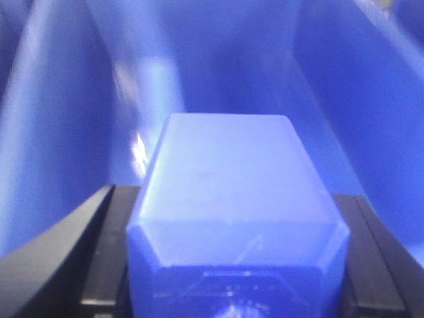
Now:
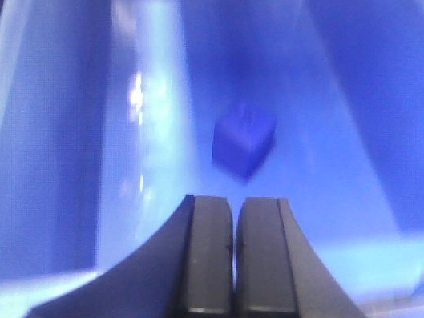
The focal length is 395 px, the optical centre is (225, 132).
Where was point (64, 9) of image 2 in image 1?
[70, 71]
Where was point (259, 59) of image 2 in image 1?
[253, 109]
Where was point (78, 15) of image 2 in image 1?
[83, 77]
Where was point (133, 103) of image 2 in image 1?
[135, 155]
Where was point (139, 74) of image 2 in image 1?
[140, 126]
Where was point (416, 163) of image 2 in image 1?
[411, 195]
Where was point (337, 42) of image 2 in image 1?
[325, 89]
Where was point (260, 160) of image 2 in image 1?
hidden
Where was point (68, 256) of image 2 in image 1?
hidden
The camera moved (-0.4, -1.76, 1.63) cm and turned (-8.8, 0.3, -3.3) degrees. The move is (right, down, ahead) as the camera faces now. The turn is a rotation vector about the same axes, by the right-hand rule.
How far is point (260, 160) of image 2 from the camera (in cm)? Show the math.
In image 1: hidden, so can't triangulate
Depth by eye ≈ 40.1 cm
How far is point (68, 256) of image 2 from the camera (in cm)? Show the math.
In image 1: hidden, so can't triangulate
Depth by eye ≈ 32.1 cm
